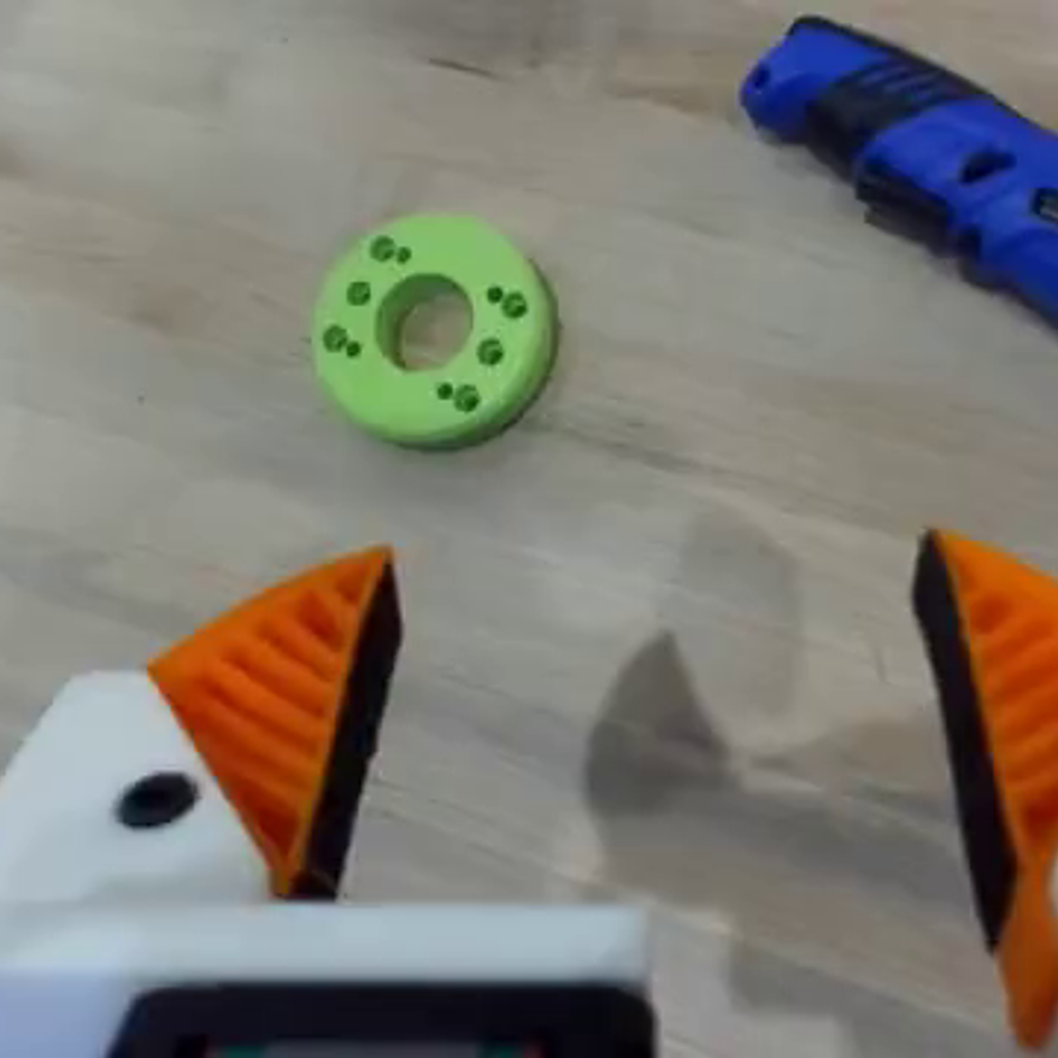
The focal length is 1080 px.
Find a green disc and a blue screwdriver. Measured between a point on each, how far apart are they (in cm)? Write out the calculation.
Green disc: at (445, 407), depth ≈ 39.2 cm
Blue screwdriver: at (1000, 189), depth ≈ 35.4 cm
Gap in the image plane ≈ 20.1 cm
Depth gap = 39.2 - 35.4 = 3.8 cm
Distance = √(gap in the image plane² + depth gap²) = √(20.1² + 3.8²) = 20.5 cm
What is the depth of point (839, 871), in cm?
36.2
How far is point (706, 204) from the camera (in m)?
0.413
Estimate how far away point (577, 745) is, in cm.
38.2
